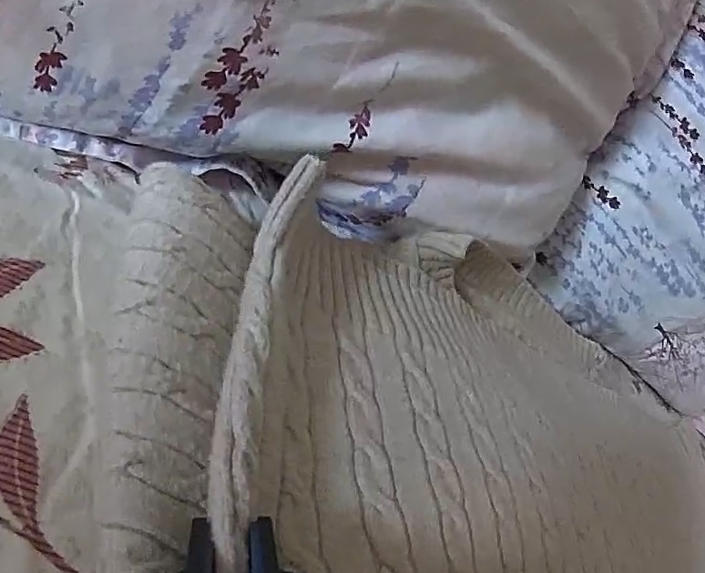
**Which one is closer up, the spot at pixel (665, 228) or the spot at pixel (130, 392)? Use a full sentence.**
When the spot at pixel (665, 228) and the spot at pixel (130, 392) are compared by distance to the camera, the closer is the spot at pixel (130, 392).

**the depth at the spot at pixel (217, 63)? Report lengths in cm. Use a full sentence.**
The camera is separated from the spot at pixel (217, 63) by 18.6 cm.

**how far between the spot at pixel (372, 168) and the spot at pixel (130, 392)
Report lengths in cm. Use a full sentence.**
The straight-line distance between the spot at pixel (372, 168) and the spot at pixel (130, 392) is 15.1 cm.

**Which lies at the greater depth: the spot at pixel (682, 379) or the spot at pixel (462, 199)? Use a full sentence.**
Given the spot at pixel (682, 379) and the spot at pixel (462, 199), the farther one from the lens is the spot at pixel (682, 379).

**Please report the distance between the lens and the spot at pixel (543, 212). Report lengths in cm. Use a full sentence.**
The camera depth at the spot at pixel (543, 212) is 30.2 cm.

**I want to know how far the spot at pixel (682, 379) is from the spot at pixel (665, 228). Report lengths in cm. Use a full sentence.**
Measured point to point, the spot at pixel (682, 379) and the spot at pixel (665, 228) are 19.0 cm apart.

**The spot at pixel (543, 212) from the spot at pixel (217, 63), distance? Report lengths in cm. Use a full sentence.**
Measured in 3D, the distance from the spot at pixel (543, 212) to the spot at pixel (217, 63) is 19.4 cm.

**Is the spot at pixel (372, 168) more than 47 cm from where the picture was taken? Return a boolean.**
False

